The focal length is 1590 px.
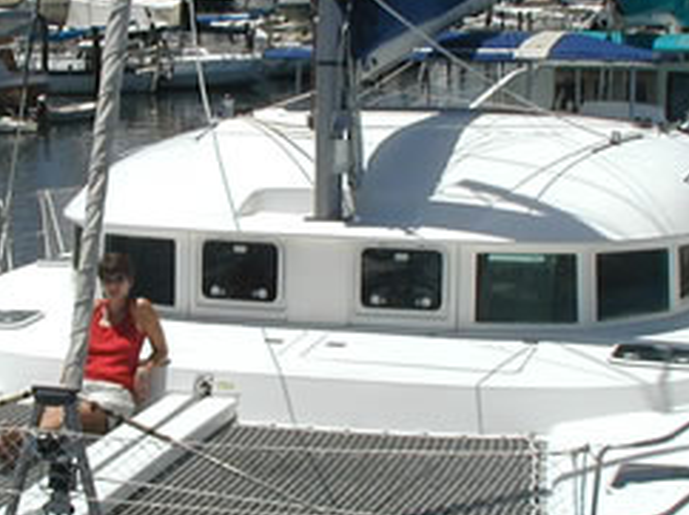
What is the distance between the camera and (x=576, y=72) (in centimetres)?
1684

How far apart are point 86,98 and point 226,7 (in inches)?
854

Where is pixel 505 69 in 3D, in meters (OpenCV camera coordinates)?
(1.93, -2.25, 19.03)

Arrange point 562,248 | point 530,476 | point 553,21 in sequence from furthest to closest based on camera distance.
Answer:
point 553,21, point 562,248, point 530,476

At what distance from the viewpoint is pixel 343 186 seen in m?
9.55

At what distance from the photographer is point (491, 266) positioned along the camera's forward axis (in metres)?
9.14

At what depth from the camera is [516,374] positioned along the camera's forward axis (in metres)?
8.38

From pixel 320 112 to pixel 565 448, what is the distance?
2.61 m

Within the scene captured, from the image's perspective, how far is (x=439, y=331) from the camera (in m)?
9.18

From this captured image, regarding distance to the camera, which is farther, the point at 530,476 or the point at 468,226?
the point at 468,226

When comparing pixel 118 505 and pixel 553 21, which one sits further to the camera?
pixel 553 21

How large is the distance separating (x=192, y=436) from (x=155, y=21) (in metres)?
47.9

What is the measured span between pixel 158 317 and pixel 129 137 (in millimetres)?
32987

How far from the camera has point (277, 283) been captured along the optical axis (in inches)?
371

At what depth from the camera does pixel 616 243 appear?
917cm

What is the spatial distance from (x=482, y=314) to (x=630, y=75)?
8.23 m

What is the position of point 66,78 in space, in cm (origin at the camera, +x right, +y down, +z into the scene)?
(-920, -595, 5268)

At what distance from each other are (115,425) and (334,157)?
217 centimetres

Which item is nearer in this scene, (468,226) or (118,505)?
(118,505)

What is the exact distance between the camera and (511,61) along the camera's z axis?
48.9 feet

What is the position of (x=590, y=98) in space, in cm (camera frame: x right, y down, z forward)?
(263, -171, 1700)

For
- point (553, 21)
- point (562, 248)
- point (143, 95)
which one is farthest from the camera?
point (143, 95)

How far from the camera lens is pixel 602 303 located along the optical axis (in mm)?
9250
